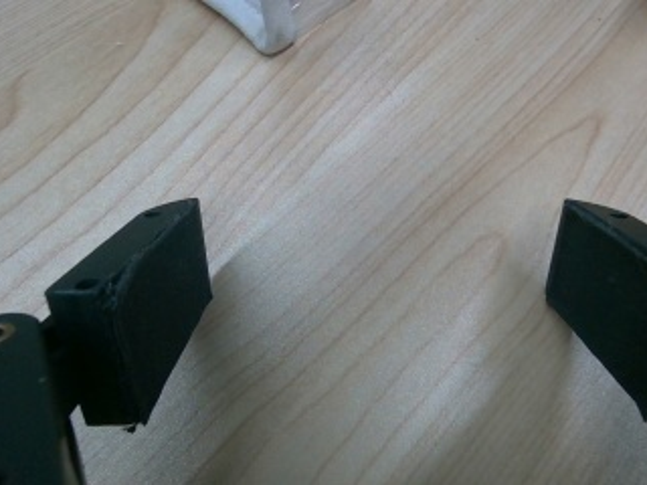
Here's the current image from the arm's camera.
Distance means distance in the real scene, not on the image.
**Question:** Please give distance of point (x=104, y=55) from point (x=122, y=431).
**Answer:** About 104 mm, straight-line.

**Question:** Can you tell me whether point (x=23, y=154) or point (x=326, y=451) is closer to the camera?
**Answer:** It looks like point (x=326, y=451) is nearer.

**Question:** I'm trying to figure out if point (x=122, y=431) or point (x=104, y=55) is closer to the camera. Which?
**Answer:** The nearer one is point (x=122, y=431).

